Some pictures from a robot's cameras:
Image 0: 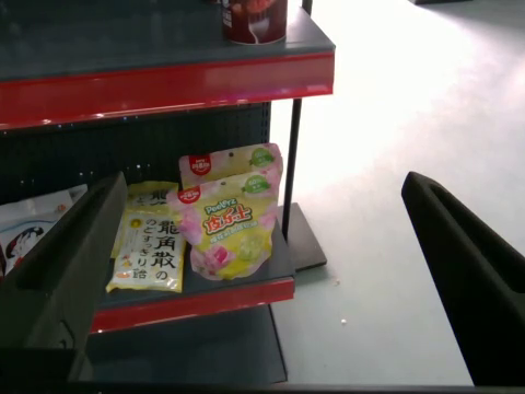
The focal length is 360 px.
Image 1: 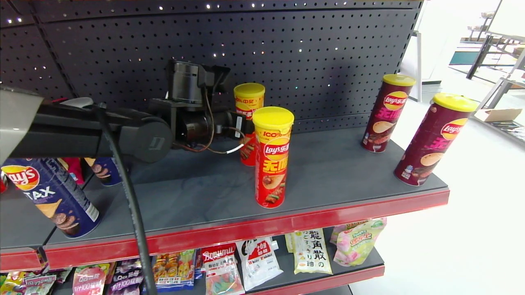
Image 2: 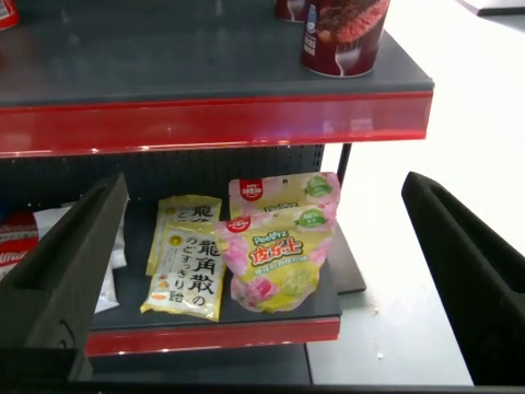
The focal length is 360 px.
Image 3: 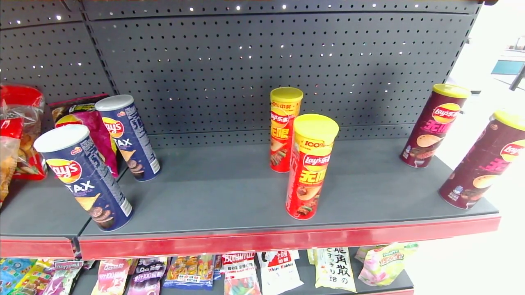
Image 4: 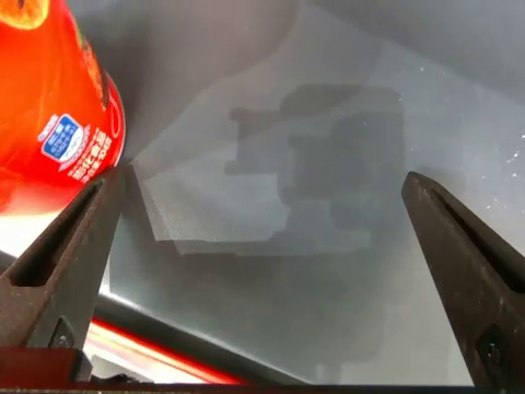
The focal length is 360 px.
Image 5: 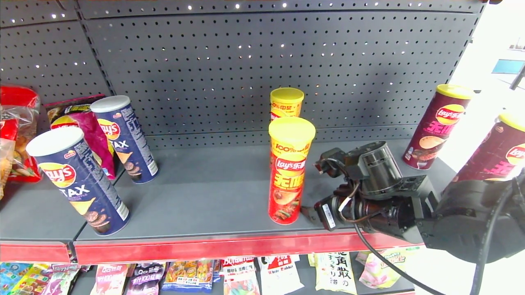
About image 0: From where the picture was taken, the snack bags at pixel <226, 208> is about 58 cm away.
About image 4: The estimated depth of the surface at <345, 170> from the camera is 14 cm.
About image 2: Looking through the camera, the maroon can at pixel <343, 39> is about 29 cm away.
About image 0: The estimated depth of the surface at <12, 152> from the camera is 70 cm.
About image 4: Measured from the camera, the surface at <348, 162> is 14 cm away.
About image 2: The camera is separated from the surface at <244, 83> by 30 cm.
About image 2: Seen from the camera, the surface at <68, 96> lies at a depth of 28 cm.
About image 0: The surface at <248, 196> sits 58 cm from the camera.
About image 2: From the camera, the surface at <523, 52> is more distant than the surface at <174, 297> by 219 cm.
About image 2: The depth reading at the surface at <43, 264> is 8 cm.
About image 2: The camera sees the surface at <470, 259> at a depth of 9 cm.
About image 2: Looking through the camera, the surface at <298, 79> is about 31 cm away.
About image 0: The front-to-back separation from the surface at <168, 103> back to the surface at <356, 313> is 91 cm.
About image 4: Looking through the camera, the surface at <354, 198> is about 14 cm away.
